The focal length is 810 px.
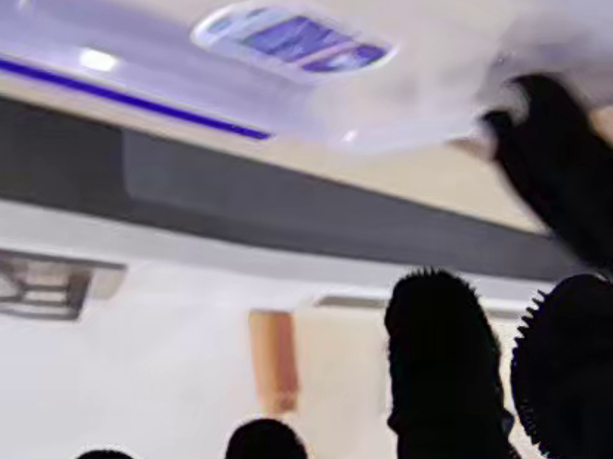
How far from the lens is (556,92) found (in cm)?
23.8

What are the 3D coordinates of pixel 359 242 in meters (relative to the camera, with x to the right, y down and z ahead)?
(0.052, 0.014, 0.779)

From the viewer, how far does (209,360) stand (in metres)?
0.613

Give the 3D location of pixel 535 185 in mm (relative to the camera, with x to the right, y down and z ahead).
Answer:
(71, -13, 248)

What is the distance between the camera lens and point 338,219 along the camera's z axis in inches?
29.98

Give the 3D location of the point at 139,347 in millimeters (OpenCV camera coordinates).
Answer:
(-116, 84, 567)

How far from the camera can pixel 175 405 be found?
0.582m

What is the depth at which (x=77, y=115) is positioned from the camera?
57.1 cm

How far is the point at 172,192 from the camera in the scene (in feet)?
2.038

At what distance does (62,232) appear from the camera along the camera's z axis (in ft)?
1.772

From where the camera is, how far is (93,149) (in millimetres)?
576

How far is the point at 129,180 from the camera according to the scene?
0.593 meters
